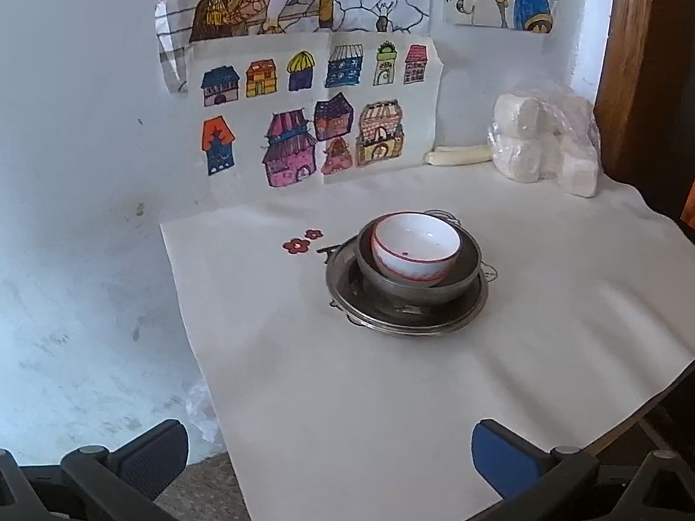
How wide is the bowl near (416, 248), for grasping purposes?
8.9 cm.

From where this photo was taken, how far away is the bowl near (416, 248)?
44.9 cm.

